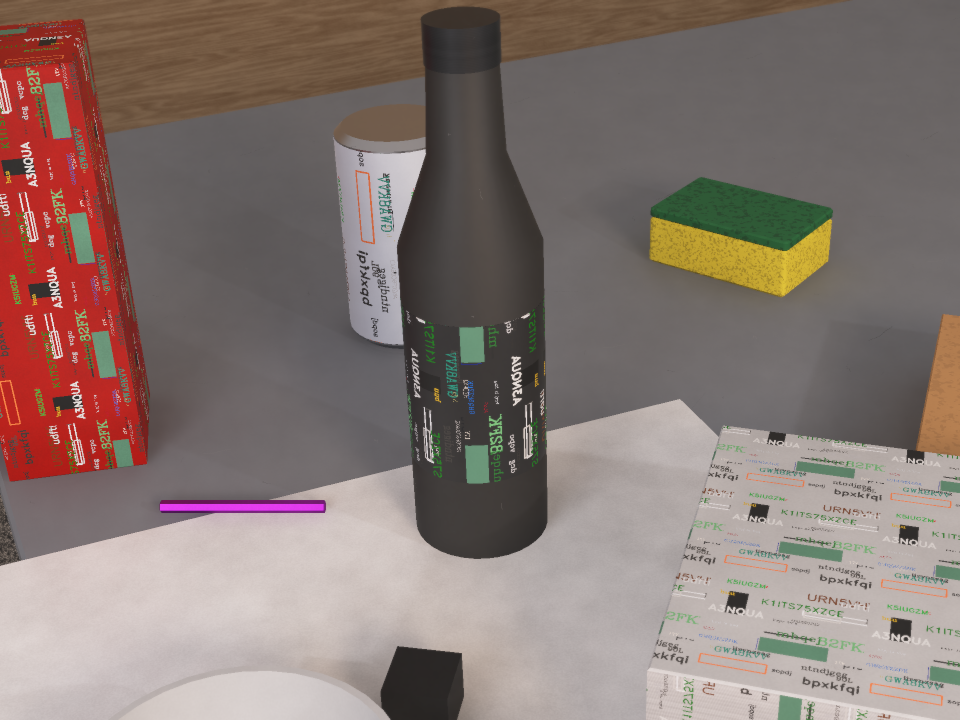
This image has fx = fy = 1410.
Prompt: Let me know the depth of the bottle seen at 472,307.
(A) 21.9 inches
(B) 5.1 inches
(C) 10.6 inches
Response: (A)

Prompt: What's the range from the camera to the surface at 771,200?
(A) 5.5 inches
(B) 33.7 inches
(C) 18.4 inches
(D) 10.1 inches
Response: (B)

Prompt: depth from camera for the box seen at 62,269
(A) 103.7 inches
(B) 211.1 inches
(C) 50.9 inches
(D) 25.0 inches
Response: (D)

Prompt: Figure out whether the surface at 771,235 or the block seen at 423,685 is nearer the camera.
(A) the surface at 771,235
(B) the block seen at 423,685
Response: (B)

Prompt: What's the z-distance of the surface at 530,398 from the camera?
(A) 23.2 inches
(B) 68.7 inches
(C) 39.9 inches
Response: (A)

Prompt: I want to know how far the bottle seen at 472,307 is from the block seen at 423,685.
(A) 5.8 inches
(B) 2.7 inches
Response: (A)

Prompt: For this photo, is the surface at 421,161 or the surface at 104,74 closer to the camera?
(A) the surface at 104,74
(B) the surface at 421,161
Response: (B)

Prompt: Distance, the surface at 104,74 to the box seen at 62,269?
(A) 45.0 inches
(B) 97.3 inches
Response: (B)

